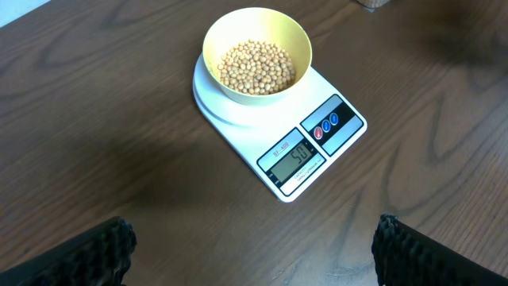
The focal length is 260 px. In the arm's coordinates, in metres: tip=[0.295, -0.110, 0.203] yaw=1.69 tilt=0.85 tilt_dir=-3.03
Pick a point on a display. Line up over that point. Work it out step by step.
Display: at (298, 156)
Spot straight below the gripper: (251, 244)
Offset right in the picture ≈ 0.054 m
Offset up in the picture ≈ 0.098 m
Picture right, in the arm's axes = (cos(yaw), sin(yaw)) = (cos(1.69), sin(1.69)) = (-0.119, 0.993)
Picture up, in the arm's axes = (-sin(yaw), cos(yaw)) = (-0.993, -0.119)
Move = offset right × picture right + offset up × picture up = 0.054 × (-0.119, 0.993) + 0.098 × (-0.993, -0.119) = (-0.104, 0.042) m
New position = tip + move = (0.295, -0.110) + (-0.104, 0.042) = (0.191, -0.068) m
Distance to move = √((-0.104)² + 0.042²) = 0.112 m
Already lined up (within 0.02 m)? 0.112 ≥ 0.02, so no
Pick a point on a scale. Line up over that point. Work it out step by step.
Scale: at (290, 136)
Spot straight below the gripper: (251, 244)
Offset right in the picture ≈ 0.044 m
Offset up in the picture ≈ 0.122 m
Picture right, in the arm's axes = (cos(yaw), sin(yaw)) = (cos(1.69), sin(1.69)) = (-0.119, 0.993)
Picture up, in the arm's axes = (-sin(yaw), cos(yaw)) = (-0.993, -0.119)
Move = offset right × picture right + offset up × picture up = 0.044 × (-0.119, 0.993) + 0.122 × (-0.993, -0.119) = (-0.126, 0.029) m
New position = tip + move = (0.295, -0.110) + (-0.126, 0.029) = (0.169, -0.081) m
Distance to move = √((-0.126)² + 0.029²) = 0.129 m
Already lined up (within 0.02 m)? 0.129 ≥ 0.02, so no
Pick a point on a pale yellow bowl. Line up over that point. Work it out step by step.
Pale yellow bowl: at (259, 24)
Spot straight below the gripper: (251, 244)
Offset right in the picture ≈ 0.006 m
Offset up in the picture ≈ 0.248 m
Picture right, in the arm's axes = (cos(yaw), sin(yaw)) = (cos(1.69), sin(1.69)) = (-0.119, 0.993)
Picture up, in the arm's axes = (-sin(yaw), cos(yaw)) = (-0.993, -0.119)
Move = offset right × picture right + offset up × picture up = 0.006 × (-0.119, 0.993) + 0.248 × (-0.993, -0.119) = (-0.247, -0.024) m
New position = tip + move = (0.295, -0.110) + (-0.247, -0.024) = (0.048, -0.134) m
Distance to move = √((-0.247)² + (-0.024)²) = 0.248 m
Already lined up (within 0.02 m)? 0.248 ≥ 0.02, so no
